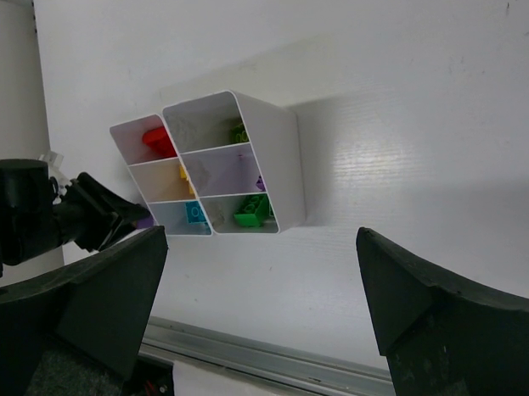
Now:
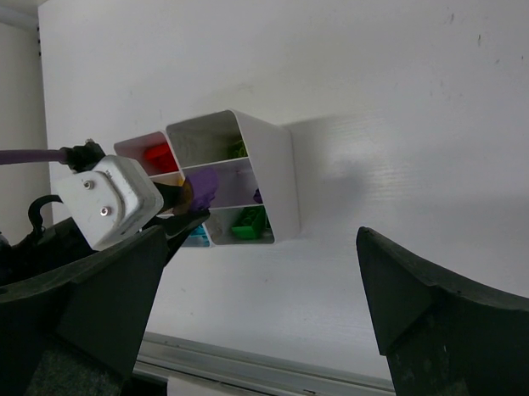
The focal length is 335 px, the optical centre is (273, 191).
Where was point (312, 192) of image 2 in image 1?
[318, 178]
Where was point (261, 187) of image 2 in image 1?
[263, 174]
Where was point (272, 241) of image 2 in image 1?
[275, 230]
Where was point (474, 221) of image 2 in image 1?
[492, 211]
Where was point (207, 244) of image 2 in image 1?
[209, 232]
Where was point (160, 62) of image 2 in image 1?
[158, 39]
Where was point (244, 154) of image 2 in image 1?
[246, 139]
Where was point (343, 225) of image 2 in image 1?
[350, 212]
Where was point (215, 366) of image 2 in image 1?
[219, 352]
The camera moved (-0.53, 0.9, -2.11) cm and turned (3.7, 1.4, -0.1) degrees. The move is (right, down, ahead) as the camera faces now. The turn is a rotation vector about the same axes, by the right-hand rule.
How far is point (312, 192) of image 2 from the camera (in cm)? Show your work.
In image 1: (318, 178)
Lens distortion: small
With the camera's turn undone = (318, 178) rotated by (-3.7, -1.4, 0.1) degrees = (310, 200)
Parallax in y = 200 - 192 = 8 px, too small to triangulate
Depth: about 43.0 cm
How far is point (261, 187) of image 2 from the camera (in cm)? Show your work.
In image 1: (263, 174)
Lens distortion: small
With the camera's turn undone = (263, 174) rotated by (-3.7, -1.4, 0.1) degrees = (255, 196)
Parallax in y = 196 - 187 = 9 px, too small to triangulate
Depth: about 35.5 cm
